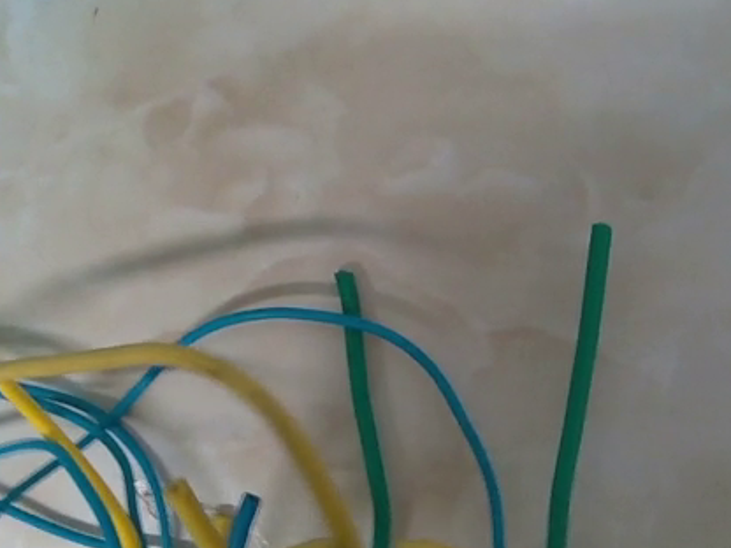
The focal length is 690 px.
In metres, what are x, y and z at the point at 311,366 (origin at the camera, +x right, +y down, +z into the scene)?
(-0.009, 0.016, 0.118)

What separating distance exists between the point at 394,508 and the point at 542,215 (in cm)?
5.5

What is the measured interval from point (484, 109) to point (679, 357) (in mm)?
50

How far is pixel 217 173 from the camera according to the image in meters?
0.12

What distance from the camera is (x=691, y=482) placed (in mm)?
109

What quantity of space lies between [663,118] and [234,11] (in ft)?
0.24

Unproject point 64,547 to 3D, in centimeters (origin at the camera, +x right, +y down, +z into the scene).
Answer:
(-5.6, 5.1, 12.6)

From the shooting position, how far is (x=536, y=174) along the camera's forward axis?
0.367ft

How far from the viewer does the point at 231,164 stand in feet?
0.39

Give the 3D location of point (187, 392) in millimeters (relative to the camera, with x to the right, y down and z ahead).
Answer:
(-32, 21, 122)

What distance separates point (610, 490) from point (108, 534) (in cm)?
8.7

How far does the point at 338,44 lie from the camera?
0.383 ft

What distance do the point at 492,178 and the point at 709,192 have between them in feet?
0.11

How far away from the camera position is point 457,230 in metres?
0.11

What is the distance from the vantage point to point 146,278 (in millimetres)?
123

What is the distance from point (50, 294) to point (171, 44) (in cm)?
5.0

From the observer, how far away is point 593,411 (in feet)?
0.36

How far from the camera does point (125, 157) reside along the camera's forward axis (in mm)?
123
